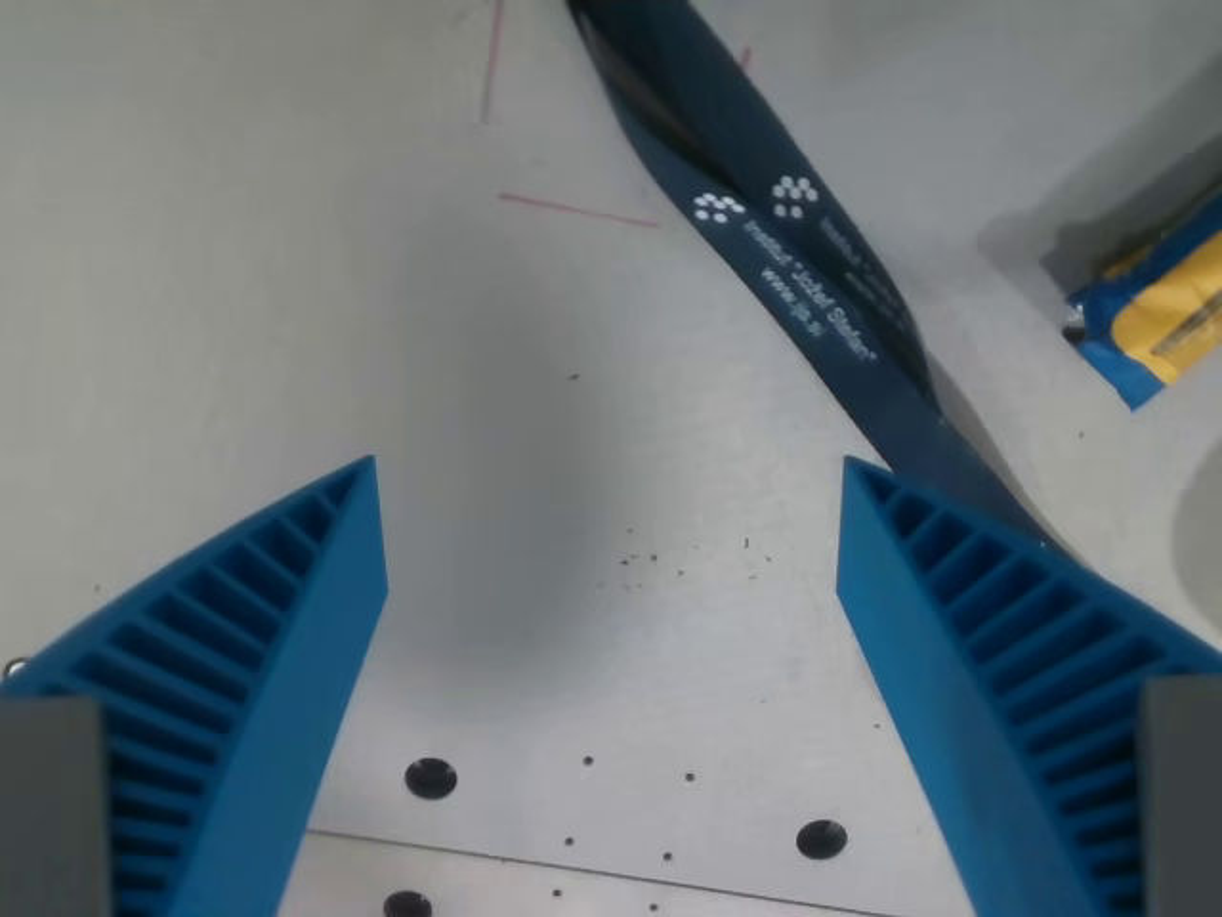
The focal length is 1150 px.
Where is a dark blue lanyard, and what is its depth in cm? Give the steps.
Location: (707, 134)
Opposite edges: (765, 304), (859, 236)
Span in pixels = sqrt((859 - 765)^2 + (304 - 236)^2) = 116 px
True span ≈ 3.1 cm
Depth = focal length * true span / span in pixels = 1150 * 3.1 / 116 = 30.7 cm
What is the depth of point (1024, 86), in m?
0.31
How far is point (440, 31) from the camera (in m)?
0.30
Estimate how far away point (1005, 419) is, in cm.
34.7
